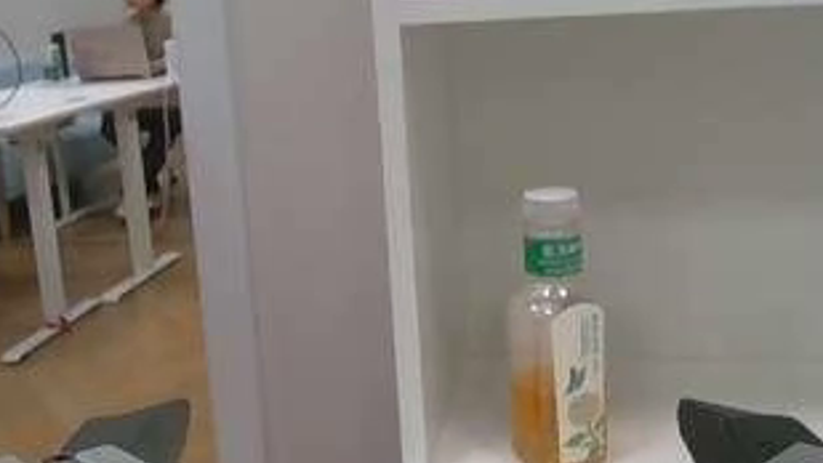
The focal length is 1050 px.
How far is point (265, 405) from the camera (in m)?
1.045
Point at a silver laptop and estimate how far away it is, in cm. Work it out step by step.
Position in the image: (102, 51)
Opposite edges: (69, 59), (145, 48)
Size in the image = √((145 - 69)² + (59 - 48)²) = 77 px
Real size ≈ 34.5 cm
Distance from the camera = focal length × real size / size in the image = 1050 × 34.5 / 77 = 470.5 cm
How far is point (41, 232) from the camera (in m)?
3.272
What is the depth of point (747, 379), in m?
0.898
